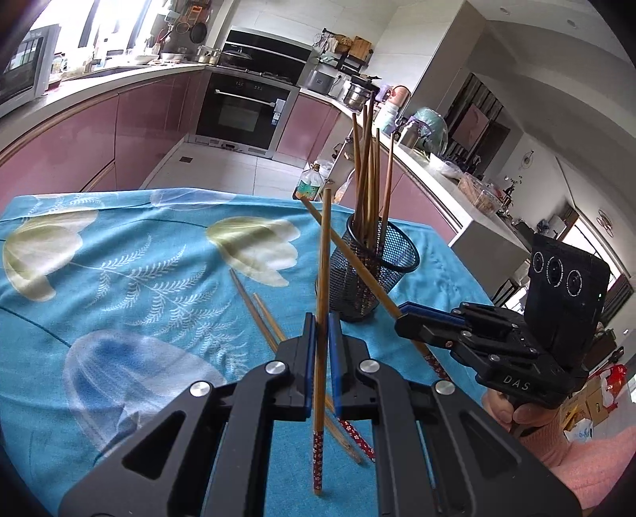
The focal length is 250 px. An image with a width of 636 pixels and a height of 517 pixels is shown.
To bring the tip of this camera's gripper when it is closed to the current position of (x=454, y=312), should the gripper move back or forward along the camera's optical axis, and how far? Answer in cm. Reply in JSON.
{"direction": "forward", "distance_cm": 3.5}

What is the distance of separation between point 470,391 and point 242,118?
2413 millimetres

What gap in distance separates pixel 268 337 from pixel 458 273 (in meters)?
0.463

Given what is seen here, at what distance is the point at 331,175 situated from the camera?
1801 mm

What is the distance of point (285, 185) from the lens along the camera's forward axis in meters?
2.029

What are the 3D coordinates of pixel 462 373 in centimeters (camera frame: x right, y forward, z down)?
(20.6, 28.0, 16.8)

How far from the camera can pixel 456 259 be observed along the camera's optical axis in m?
0.547

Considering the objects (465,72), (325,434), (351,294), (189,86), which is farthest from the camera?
(465,72)

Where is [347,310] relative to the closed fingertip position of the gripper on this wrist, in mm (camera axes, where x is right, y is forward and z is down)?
(31, 140, 25)

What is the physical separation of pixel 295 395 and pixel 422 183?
0.933 m

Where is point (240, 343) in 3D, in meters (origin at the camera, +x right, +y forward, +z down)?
(-0.073, 0.207, 0.079)

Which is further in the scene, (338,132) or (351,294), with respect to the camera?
(338,132)

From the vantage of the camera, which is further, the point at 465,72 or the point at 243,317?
the point at 465,72

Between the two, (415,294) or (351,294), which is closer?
(351,294)

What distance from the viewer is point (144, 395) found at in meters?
0.130

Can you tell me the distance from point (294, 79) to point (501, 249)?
2411 millimetres

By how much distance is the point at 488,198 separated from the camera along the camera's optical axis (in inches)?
30.30

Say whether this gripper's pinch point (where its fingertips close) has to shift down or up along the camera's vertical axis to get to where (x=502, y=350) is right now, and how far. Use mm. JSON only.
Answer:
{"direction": "down", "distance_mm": 25}

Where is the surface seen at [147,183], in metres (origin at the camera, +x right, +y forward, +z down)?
(-1.155, 1.284, -0.491)

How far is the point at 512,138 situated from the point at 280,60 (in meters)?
4.182

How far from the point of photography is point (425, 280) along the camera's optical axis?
0.414 metres

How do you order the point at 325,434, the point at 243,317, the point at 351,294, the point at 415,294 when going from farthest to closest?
the point at 415,294 → the point at 351,294 → the point at 243,317 → the point at 325,434

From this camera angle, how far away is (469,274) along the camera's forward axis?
52.5 centimetres

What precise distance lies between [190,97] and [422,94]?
1.868 metres

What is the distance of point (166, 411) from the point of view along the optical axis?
0.170 feet

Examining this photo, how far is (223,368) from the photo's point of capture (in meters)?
0.182

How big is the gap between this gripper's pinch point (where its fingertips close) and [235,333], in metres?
0.118
